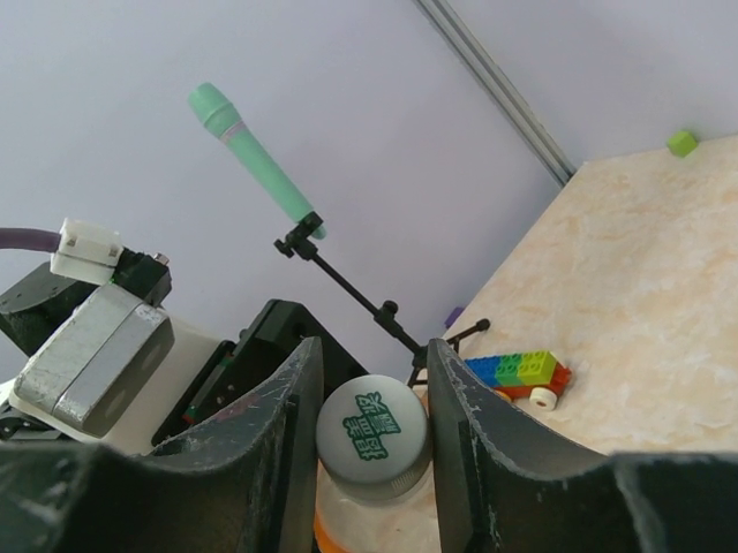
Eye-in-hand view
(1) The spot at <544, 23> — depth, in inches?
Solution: Close to 28.0 inches.
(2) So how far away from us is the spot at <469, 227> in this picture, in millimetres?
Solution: Approximately 890 millimetres.
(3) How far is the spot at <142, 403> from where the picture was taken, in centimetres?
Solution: It's about 18.8 centimetres away.
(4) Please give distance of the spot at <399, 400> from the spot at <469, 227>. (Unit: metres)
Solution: Close to 0.795 metres.
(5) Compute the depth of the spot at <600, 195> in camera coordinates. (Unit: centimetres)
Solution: About 76.8 centimetres.
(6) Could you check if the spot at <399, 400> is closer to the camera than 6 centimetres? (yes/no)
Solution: no
